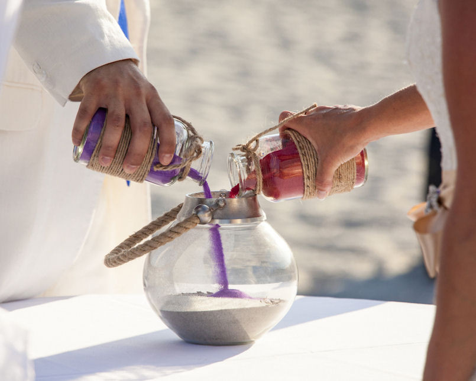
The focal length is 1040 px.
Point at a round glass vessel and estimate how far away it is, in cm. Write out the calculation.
Position in the image: (223, 275)
Endpoints: (168, 326), (271, 228)
Size in pixels = √((271 - 168)² + (326 - 228)²) = 142 px
True size ≈ 15.5 cm
Depth = focal length × true size / size in pixels = 1040 × 15.5 / 142 = 113.5 cm
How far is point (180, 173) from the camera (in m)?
1.19
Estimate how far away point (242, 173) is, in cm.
120.5
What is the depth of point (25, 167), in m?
1.50
